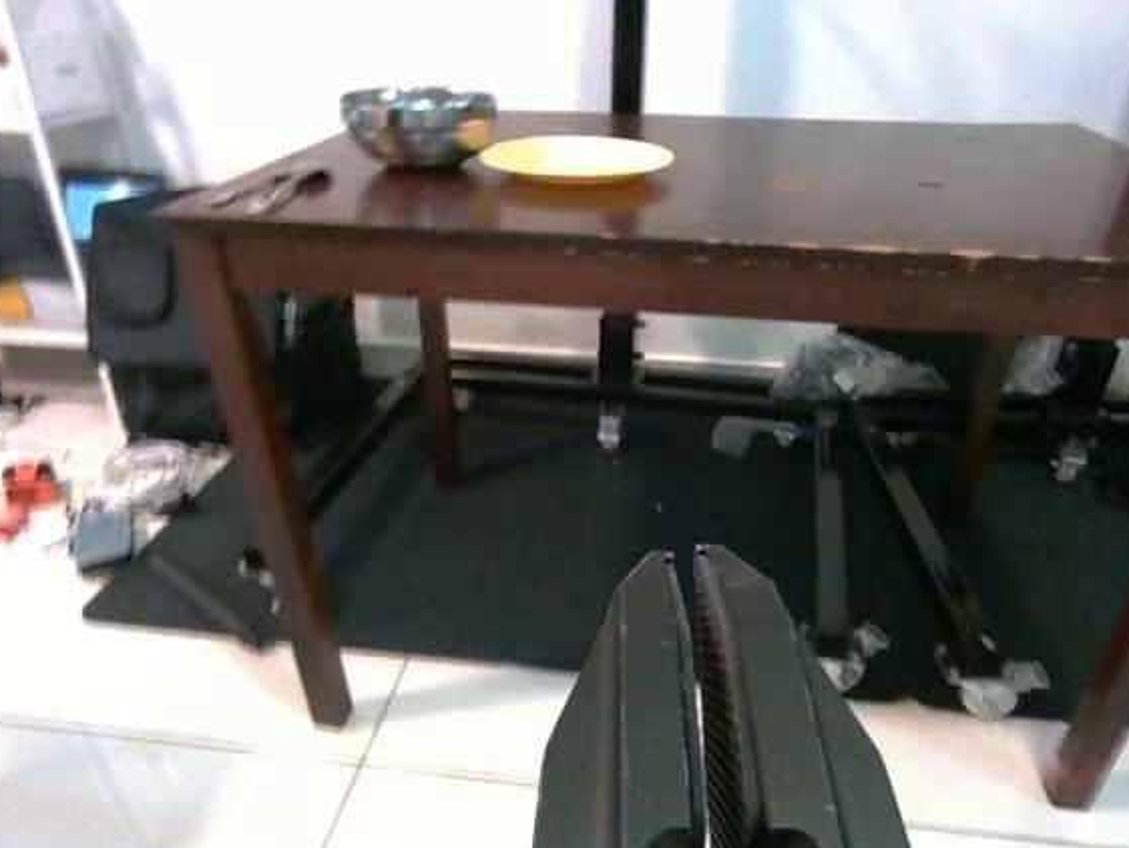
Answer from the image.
Query: how long the metal bowl located at column 416, row 123 is? Answer in inches. Round it. Leave out the unit.
Result: 6
Query: How much is the distance from the metal bowl located at column 416, row 123 to the yellow plate located at column 577, row 155? Answer in inches. Round it. Leave out the unit.
Result: 7
Query: In this image, is the metal bowl located at column 416, row 123 narrower than 7 inches? True or false?
Result: True
Query: The wheeled stand located at column 931, row 545 or the yellow plate located at column 577, row 155, which one's closer?
Result: yellow plate
Query: What's the distance from my viewpoint to the metal bowl located at column 416, row 123? Answer in inches. Round it. Leave out the unit.
Result: 31
